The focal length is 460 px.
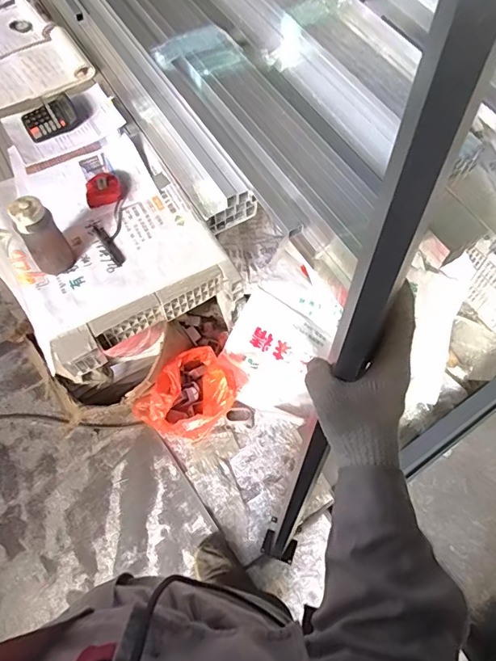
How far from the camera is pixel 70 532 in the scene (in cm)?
133.2

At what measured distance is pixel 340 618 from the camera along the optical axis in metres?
0.38

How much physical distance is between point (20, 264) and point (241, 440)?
809 mm

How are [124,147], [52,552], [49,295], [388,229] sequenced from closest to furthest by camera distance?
[388,229] → [49,295] → [124,147] → [52,552]

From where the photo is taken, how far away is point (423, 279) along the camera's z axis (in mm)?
1563

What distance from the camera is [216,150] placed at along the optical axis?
113.9 cm

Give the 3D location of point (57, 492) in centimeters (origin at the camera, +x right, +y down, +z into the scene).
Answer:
(-57.2, 48.7, 138.6)

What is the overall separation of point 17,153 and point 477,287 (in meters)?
1.44

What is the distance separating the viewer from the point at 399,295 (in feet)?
1.35

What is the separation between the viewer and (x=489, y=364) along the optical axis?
5.061 feet

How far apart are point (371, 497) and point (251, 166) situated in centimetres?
99.4

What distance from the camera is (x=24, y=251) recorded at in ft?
3.43

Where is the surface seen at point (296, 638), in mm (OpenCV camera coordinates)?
(29, 188, 280)

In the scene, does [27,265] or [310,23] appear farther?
[310,23]

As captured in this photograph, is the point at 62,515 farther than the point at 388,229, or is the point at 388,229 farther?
the point at 62,515

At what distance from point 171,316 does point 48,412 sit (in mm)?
684

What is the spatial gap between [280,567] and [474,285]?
1.09 metres

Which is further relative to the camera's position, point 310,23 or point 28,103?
point 310,23

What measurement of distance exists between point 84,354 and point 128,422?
0.55 m

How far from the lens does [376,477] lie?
15.84 inches

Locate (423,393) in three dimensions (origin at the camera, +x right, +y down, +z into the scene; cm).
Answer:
(56.2, 20.0, 147.5)

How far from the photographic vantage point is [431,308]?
1539 mm

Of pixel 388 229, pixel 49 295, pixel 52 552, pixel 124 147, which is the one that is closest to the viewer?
pixel 388 229
